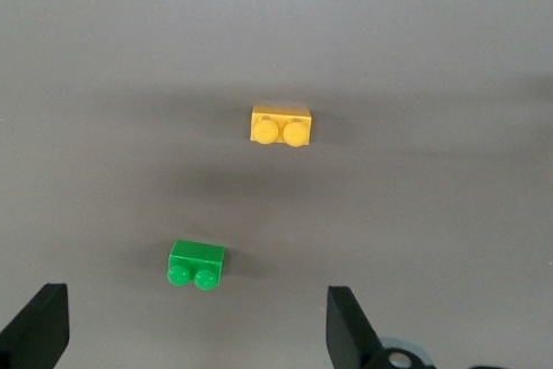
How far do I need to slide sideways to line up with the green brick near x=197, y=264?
2.6 cm left
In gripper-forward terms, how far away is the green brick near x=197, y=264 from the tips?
34.0 cm
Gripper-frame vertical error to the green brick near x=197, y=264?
12.6 cm down
